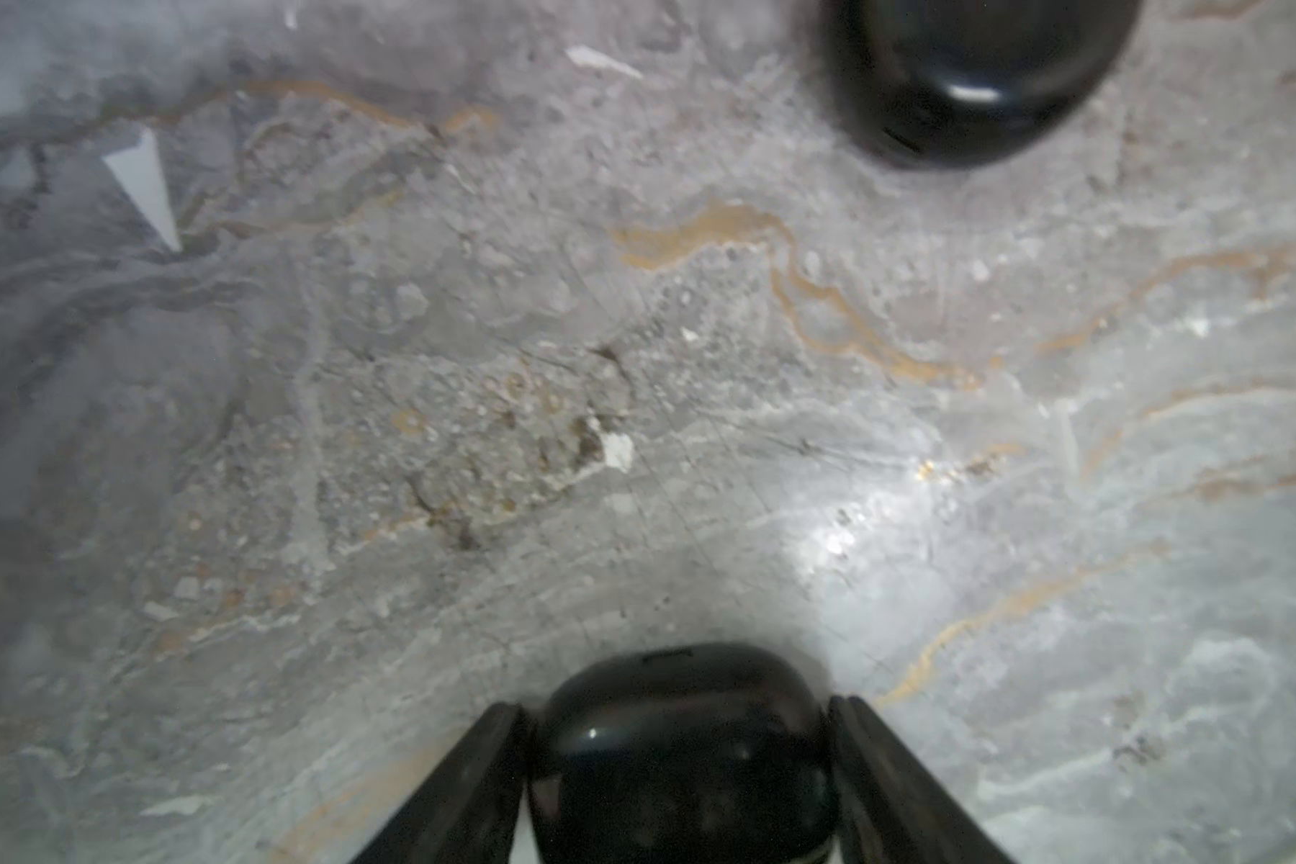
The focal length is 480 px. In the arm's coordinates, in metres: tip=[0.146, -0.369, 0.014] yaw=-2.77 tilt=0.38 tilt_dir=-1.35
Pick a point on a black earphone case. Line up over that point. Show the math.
Black earphone case: pixel (681, 747)
Where the gripper would land: (675, 716)
Error right in the image ≈ 0.000 m
Error up in the image ≈ 0.005 m, after correcting for the viewing angle (in raw pixels, the point is below the landing spot)
Image right, in the arm's axes = (cos(yaw), sin(yaw)) = (cos(-2.77), sin(-2.77)) = (-0.932, -0.363)
Image up, in the arm's axes = (-sin(yaw), cos(yaw)) = (0.363, -0.932)
Move = error right * image right + error up * image up = 0.000 * (-0.932, -0.363) + 0.005 * (0.363, -0.932) = (0.002, -0.005) m
New position = tip + move = (0.146, -0.369) + (0.002, -0.005) = (0.148, -0.374) m
Length of the move = sqrt(0.002^2 + (-0.005)^2) = 0.005 m
Lined up already (within 0.02 m)? 0.005 < 0.02, so yes
